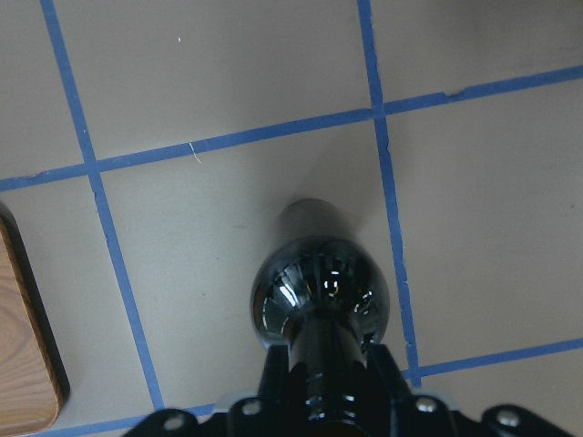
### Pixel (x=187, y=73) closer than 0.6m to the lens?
yes

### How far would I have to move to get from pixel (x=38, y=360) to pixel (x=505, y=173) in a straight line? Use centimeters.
44.6cm

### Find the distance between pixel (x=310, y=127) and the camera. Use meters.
0.346m

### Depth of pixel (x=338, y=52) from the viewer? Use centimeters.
33.4cm

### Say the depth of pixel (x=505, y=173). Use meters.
0.354m

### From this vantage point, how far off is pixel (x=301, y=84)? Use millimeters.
339mm

